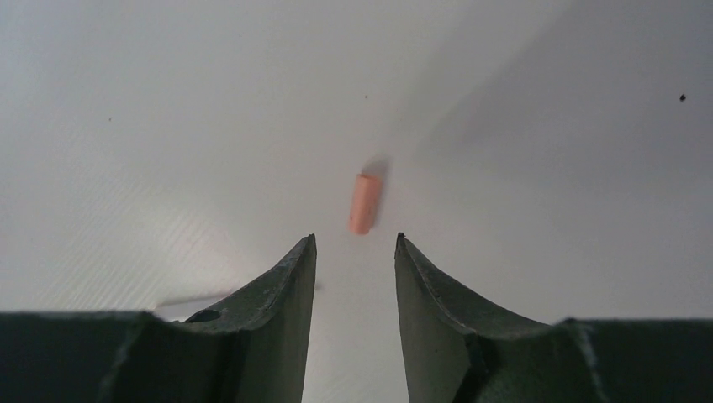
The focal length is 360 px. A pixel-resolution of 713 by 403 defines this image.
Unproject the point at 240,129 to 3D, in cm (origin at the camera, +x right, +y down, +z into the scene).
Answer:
(-6.5, -4.0, 19.9)

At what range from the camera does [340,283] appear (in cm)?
20.5

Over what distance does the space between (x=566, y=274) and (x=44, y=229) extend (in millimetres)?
319

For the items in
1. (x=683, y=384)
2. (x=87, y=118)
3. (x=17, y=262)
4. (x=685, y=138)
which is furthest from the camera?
(x=17, y=262)

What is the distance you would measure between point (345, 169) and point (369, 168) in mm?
13

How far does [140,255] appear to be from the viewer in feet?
0.747

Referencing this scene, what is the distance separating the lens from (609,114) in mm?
164

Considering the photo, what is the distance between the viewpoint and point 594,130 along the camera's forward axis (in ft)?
0.547

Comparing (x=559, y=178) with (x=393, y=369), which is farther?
(x=393, y=369)

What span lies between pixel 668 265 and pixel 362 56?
0.179 meters

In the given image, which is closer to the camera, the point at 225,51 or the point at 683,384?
the point at 683,384

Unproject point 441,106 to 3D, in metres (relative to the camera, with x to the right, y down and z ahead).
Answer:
(0.040, -0.047, 0.178)

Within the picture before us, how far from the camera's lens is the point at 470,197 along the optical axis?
0.183m

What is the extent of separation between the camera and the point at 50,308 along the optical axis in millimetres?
250

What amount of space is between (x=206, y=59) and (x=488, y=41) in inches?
5.75

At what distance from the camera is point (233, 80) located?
0.195 m

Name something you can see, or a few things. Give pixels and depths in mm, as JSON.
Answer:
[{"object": "salmon-pink pen cap", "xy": [363, 204], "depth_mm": 191}]

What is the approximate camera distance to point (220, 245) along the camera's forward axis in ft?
0.705
